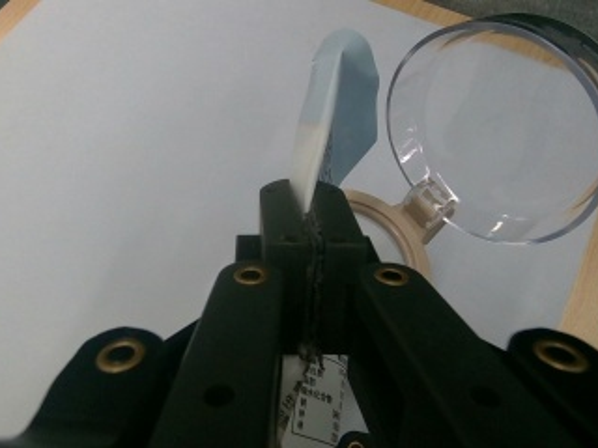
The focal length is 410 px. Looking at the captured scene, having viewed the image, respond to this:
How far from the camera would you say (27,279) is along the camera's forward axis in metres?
0.276

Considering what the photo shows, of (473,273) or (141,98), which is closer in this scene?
(473,273)

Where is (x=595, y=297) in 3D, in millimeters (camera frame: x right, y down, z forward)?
(196, 49, 281)

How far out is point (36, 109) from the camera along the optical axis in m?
0.329

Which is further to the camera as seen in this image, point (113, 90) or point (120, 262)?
point (113, 90)

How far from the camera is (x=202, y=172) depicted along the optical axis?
12.05 inches

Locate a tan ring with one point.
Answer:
(397,232)

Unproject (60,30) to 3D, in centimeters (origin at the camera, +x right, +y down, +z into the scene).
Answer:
(-22.2, -18.0, 36.1)

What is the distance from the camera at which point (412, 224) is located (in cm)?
19.2

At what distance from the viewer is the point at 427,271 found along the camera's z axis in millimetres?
183

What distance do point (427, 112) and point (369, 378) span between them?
0.113m

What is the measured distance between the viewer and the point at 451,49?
0.131 metres

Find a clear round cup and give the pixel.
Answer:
[520,120]

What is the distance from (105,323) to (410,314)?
0.251 meters

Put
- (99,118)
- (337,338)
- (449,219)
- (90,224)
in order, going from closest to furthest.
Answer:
(337,338), (449,219), (90,224), (99,118)

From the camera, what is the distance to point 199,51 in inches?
13.75

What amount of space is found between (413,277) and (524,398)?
0.030 m

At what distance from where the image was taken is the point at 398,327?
6.6 centimetres

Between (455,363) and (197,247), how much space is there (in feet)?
0.802
